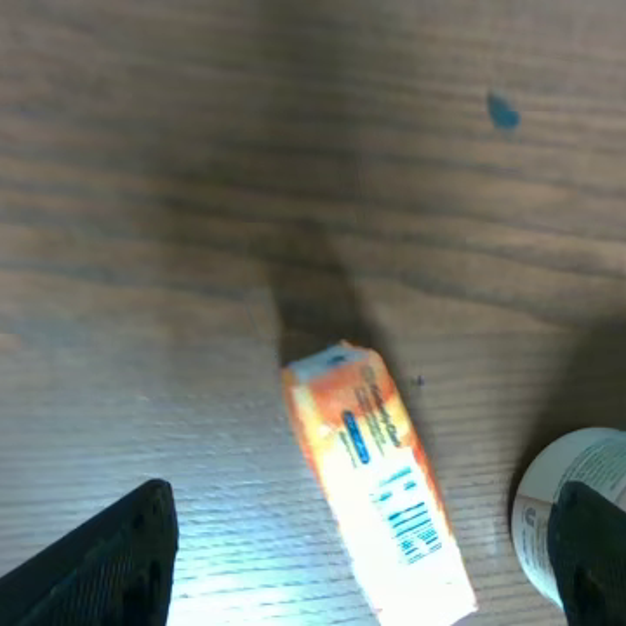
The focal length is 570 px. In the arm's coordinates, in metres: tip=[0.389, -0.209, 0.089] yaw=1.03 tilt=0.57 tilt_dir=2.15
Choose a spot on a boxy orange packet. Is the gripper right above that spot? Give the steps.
Boxy orange packet: at (352, 425)
Where the gripper would land: (279, 428)
Gap right in the picture ≈ 0.010 m
Gap up in the picture ≈ 0.008 m
Picture right, in the arm's axes = (cos(yaw), sin(yaw)) = (cos(1.03), sin(1.03)) = (0.515, 0.857)
Picture up, in the arm's axes = (-sin(yaw), cos(yaw)) = (-0.857, 0.515)
Move = gap right * picture right + gap up * picture up = 0.010 * (0.515, 0.857) + 0.008 * (-0.857, 0.515) = (-0.002, 0.013) m
New position = tip + move = (0.389, -0.209) + (-0.002, 0.013) = (0.387, -0.196) m
Distance to move = sqrt((-0.002)^2 + 0.013^2) = 0.013 m
Lined up (within 0.02 m)? 0.013 < 0.02, so yes
